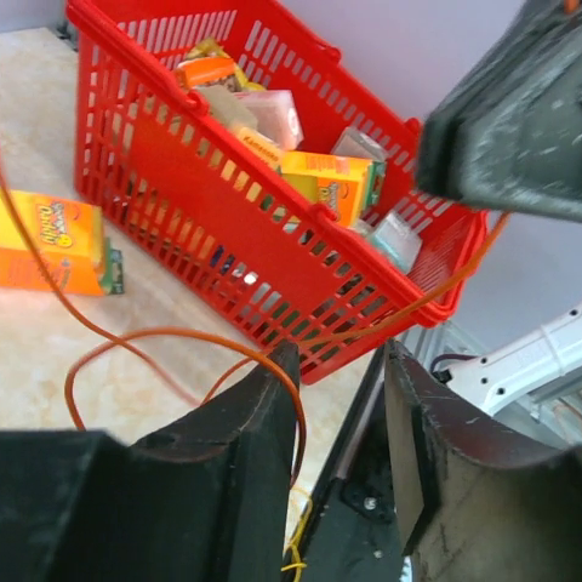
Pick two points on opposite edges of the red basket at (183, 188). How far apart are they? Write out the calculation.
True size ≈ 36.6 cm
Edges: (158, 259), (336, 50)
Size in pixels = √((336 − 158)² + (259 − 50)²) = 275 px
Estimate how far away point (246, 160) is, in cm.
41.3
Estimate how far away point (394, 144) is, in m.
0.66
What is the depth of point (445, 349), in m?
0.80
